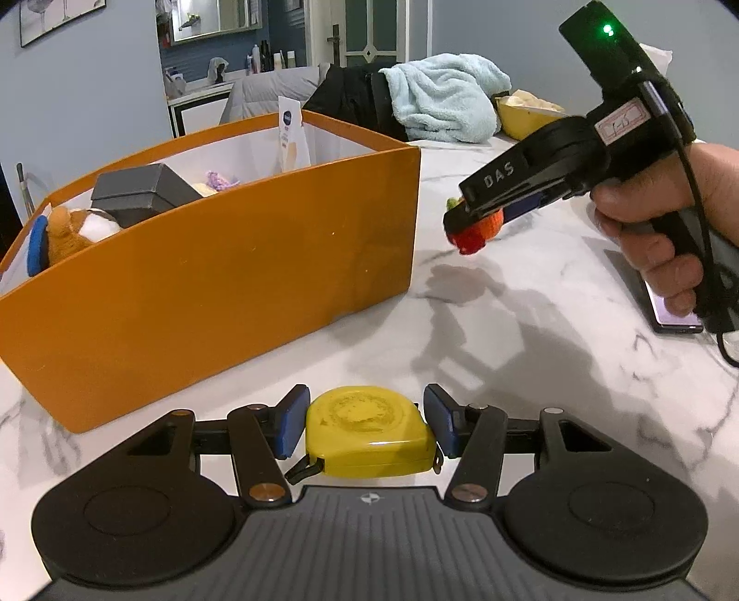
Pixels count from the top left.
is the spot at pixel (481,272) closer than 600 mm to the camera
yes
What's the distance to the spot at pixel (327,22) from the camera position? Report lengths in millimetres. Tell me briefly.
It's about 1366 mm away.
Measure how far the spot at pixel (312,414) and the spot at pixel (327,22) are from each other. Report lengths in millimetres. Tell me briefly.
2015 mm
